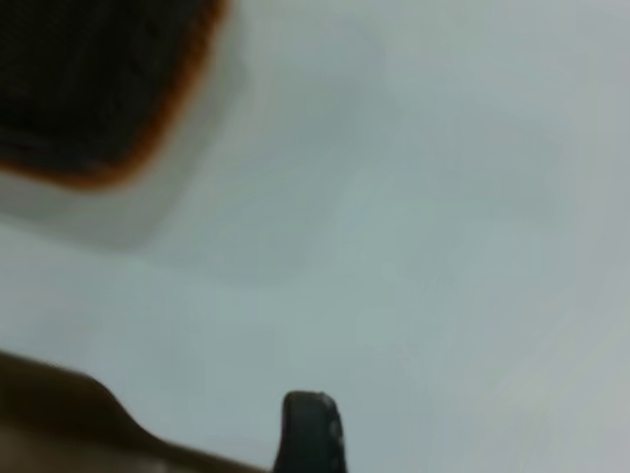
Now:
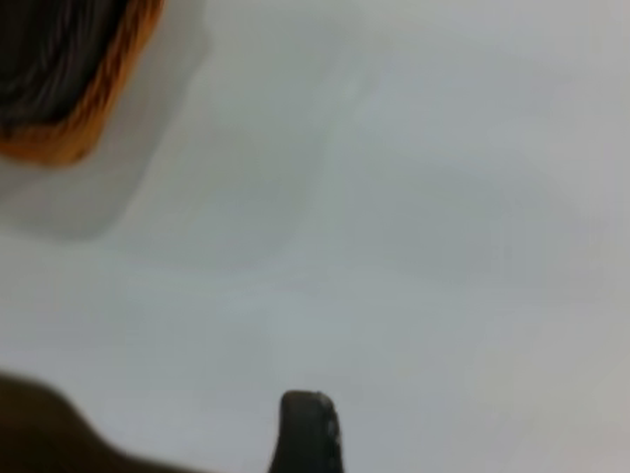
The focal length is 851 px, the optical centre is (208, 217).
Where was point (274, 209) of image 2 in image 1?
[296, 237]
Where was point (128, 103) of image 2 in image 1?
[169, 132]
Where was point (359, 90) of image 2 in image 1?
[379, 130]
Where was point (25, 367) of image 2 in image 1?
[71, 367]
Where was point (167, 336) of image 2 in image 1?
[196, 346]
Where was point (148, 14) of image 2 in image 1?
[192, 63]
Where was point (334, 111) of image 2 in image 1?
[355, 149]
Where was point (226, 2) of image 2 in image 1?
[262, 41]
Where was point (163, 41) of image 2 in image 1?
[203, 76]
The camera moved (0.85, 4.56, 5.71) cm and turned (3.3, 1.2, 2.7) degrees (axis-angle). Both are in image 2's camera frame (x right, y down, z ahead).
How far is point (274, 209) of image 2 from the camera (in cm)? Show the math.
Same point in image 1: (296, 237)
Lens distortion: small
Corrected for the turn = (296, 237) rotated by (-3.3, -1.2, -2.7) degrees = (280, 282)
Disparity in y = 282 − 209 = 73 px
Pixels from centre = 282 − 217 = 65 px
Depth = (focal length × move down − pixels from centre × move ahead) / disparity = (851 × 4.56 − 65 × 5.71) / 73 = (3880.56 − 371.15) / 73 = 3509.41 / 73 = 48.1 cm
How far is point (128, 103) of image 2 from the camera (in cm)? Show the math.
Same point in image 1: (169, 132)
Lens distortion: small
Corrected for the turn = (169, 132) rotated by (-3.3, -1.2, -2.7) degrees = (149, 184)
Disparity in y = 184 − 103 = 81 px
Pixels from centre = 184 − 217 = -33 px
Depth = (focal length × move down − pixels from centre × move ahead) / disparity = (851 × 4.56 − (-33) × 5.71) / 81 = (3880.56 − (-188.43)) / 81 = 4068.99 / 81 = 50.2 cm
